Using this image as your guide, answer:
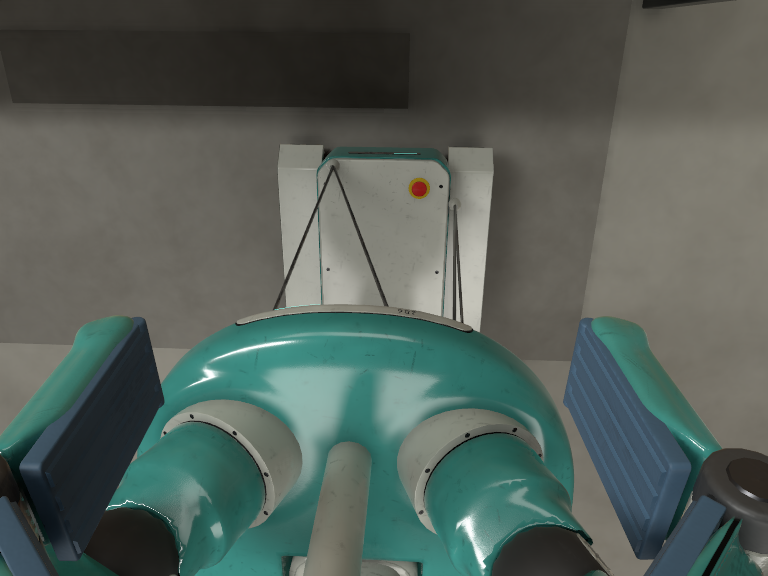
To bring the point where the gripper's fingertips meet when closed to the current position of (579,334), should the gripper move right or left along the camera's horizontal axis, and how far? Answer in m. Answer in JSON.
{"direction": "right", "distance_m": 0.048}

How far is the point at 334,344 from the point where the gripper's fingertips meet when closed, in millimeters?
488

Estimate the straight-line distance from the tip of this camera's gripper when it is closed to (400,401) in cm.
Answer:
51.1

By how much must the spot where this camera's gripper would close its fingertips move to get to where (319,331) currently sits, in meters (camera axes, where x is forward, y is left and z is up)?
(0.487, 0.065, -0.030)

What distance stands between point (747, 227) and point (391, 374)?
1.313 meters

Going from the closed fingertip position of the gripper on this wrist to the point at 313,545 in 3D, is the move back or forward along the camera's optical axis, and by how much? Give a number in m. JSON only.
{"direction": "forward", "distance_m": 0.397}

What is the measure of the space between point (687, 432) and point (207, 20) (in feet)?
4.935

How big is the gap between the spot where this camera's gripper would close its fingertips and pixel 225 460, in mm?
503

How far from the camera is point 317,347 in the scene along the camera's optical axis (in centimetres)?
62.0

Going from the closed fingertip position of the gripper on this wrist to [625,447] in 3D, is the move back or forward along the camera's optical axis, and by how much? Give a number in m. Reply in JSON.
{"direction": "back", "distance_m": 0.029}

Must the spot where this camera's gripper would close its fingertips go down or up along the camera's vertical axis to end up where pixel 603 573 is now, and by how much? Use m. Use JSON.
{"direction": "down", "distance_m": 0.215}

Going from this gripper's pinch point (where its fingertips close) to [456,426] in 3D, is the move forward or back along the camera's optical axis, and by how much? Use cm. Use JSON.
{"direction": "forward", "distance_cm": 47.4}

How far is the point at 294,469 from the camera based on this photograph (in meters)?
0.655

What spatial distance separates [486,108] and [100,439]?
1.420 meters

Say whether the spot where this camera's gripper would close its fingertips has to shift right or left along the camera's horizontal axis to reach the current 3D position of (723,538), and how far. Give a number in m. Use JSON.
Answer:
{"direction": "right", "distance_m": 0.052}

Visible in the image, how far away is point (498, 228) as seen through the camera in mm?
1533

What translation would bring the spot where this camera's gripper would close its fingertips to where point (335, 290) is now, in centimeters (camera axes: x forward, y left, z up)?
(125.3, 11.2, 1.0)

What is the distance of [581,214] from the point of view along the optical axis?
1507 millimetres

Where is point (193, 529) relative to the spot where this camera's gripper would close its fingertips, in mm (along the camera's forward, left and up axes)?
(409, 175, -211)

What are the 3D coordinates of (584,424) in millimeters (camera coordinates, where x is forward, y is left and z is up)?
(126, -44, -30)
